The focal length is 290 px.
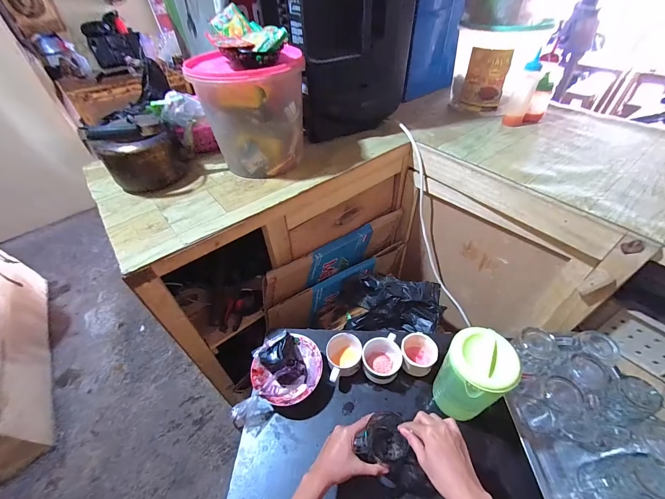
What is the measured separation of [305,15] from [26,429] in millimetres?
1947

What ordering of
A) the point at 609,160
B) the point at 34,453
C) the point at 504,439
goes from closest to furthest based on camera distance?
the point at 504,439 < the point at 609,160 < the point at 34,453

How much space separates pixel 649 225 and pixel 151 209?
39.88 inches

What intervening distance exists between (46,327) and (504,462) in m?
2.085

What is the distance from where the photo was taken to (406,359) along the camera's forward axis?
0.626m

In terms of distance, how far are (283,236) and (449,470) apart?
540 millimetres

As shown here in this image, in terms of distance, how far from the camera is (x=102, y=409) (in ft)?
4.044

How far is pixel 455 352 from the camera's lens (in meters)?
0.509

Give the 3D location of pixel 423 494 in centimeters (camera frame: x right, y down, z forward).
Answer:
(16.5, 44.3, 52.1)

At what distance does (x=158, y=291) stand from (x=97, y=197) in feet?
1.094

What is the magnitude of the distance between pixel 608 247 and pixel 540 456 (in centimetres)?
42.5

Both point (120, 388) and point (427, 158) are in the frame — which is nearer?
point (427, 158)

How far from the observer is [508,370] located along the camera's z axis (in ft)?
1.540

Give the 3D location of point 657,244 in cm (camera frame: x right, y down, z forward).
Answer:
(58.6, -0.9, 52.0)

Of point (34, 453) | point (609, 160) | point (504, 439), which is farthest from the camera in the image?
point (34, 453)

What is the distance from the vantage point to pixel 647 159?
71.0cm

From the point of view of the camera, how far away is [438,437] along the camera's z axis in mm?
400

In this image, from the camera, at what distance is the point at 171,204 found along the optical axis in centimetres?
65.8

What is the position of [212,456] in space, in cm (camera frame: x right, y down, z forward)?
(-47.7, 82.1, 114.3)

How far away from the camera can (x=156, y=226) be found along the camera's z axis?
1.971 feet

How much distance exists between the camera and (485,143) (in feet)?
2.632

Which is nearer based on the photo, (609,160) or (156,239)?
(156,239)

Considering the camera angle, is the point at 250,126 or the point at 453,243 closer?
the point at 250,126
